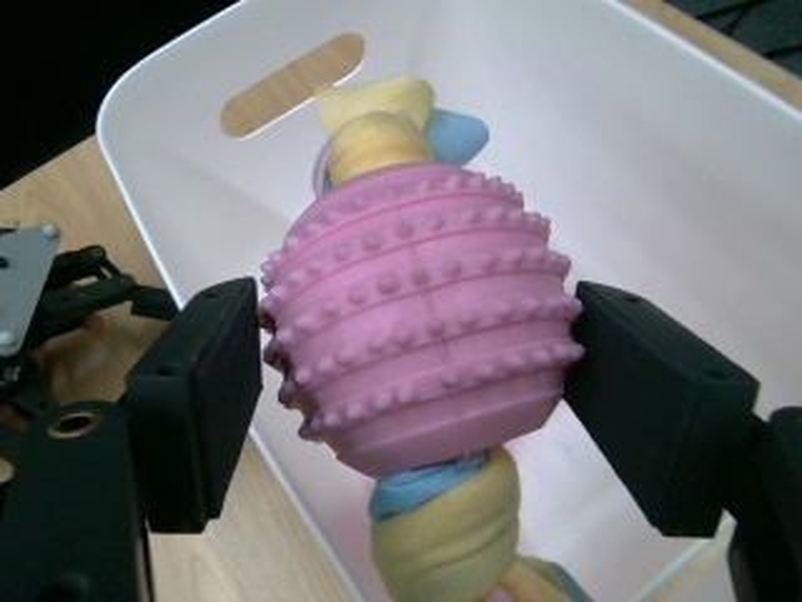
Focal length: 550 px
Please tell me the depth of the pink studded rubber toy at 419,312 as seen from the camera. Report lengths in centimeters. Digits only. 7.9
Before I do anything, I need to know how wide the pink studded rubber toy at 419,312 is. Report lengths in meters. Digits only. 0.051
